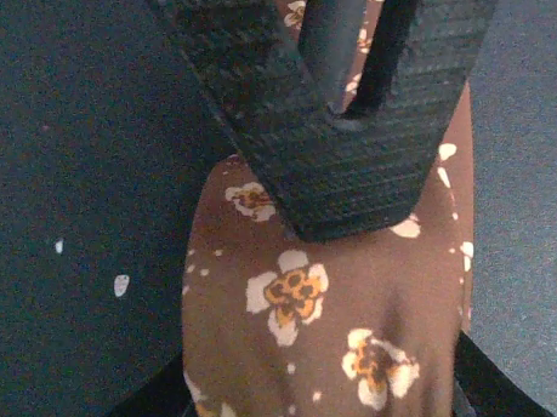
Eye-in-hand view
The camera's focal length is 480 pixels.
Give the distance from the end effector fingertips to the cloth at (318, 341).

4.0 cm

